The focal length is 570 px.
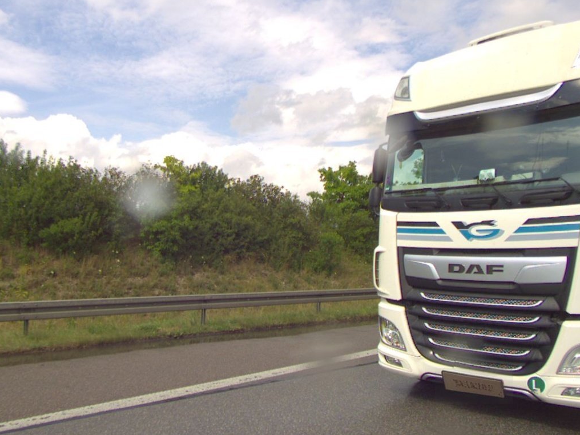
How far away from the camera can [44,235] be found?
16803 millimetres

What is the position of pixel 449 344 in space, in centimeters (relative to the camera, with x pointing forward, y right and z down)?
(606, 162, 127)

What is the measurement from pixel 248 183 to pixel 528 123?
2198cm

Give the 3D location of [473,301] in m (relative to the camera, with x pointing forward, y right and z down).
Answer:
(5.90, 1.79, 0.81)

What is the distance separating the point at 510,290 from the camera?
224 inches

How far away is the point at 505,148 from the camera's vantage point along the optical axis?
26.0 ft

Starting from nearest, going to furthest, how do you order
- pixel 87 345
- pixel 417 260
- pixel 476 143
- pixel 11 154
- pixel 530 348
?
1. pixel 530 348
2. pixel 417 260
3. pixel 476 143
4. pixel 87 345
5. pixel 11 154

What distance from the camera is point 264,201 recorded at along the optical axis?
28.3 m

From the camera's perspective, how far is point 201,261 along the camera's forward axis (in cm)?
2126

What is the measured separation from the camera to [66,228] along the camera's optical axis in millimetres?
17008

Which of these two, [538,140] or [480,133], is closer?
[480,133]

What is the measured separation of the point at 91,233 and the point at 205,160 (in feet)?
28.9

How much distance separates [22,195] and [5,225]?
1014 mm

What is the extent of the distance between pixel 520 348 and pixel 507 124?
2140mm

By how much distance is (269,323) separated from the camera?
41.3ft

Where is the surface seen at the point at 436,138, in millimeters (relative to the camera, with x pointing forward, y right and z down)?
(6637, 1590, -825)

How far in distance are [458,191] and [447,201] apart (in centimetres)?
14

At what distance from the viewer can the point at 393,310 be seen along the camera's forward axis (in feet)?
21.3

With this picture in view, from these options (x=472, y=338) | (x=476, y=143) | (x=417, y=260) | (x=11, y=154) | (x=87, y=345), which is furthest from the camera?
(x=11, y=154)

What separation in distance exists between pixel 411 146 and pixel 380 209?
768 mm

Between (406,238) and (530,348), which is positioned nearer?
(530,348)

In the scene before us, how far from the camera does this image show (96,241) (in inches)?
740

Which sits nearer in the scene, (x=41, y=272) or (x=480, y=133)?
(x=480, y=133)
